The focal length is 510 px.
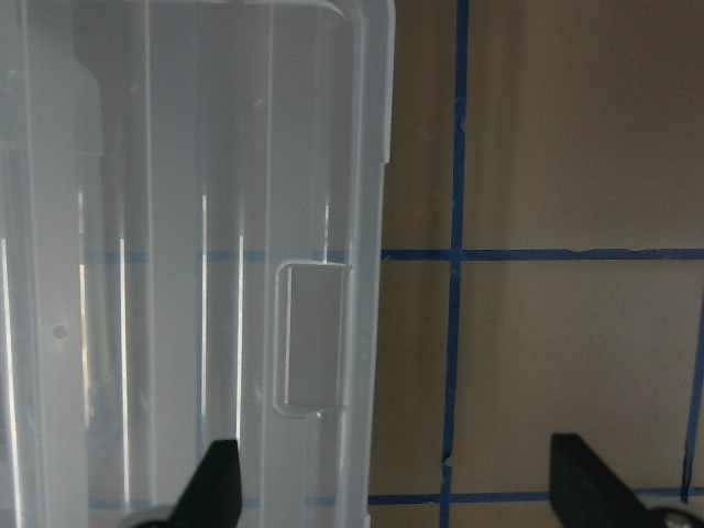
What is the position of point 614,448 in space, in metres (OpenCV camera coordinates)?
(0.248, 0.176, 0.488)

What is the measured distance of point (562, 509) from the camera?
0.449 ft

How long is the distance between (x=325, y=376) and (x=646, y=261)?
12.14 inches

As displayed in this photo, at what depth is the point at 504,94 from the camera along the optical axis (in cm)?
43.4

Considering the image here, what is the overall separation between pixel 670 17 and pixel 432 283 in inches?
11.85

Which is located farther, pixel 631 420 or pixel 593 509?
pixel 631 420

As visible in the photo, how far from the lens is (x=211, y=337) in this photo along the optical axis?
1.502 feet

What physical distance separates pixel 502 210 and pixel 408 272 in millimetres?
98

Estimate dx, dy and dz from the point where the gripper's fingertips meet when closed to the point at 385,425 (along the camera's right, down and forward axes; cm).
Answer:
(1.7, 9.3, 31.7)

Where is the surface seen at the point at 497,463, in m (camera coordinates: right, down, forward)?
(0.136, 0.190, 0.487)

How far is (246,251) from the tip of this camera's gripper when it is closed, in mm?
314

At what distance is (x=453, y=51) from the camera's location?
427mm

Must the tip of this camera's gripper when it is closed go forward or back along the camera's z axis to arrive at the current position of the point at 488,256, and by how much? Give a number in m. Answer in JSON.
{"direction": "forward", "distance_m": 0.295}

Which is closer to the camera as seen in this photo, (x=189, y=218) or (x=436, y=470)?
(x=189, y=218)

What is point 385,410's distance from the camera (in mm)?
475

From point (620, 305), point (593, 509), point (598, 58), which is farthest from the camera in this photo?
point (620, 305)

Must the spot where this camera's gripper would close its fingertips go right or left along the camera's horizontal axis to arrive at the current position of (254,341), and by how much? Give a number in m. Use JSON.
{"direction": "left", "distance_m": 0.101}

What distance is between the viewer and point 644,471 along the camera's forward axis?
492 millimetres

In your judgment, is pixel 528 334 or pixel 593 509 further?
pixel 528 334

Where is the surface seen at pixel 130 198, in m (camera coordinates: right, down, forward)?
(-0.191, -0.056, 0.436)

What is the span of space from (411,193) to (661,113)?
22.6 centimetres

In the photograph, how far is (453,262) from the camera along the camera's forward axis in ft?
1.493

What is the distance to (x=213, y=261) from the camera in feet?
1.469

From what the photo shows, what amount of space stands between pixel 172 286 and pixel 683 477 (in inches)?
20.42

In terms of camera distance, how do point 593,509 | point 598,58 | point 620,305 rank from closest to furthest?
1. point 593,509
2. point 598,58
3. point 620,305

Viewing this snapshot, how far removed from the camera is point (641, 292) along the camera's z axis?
0.465 meters

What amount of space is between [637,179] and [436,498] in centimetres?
34.7
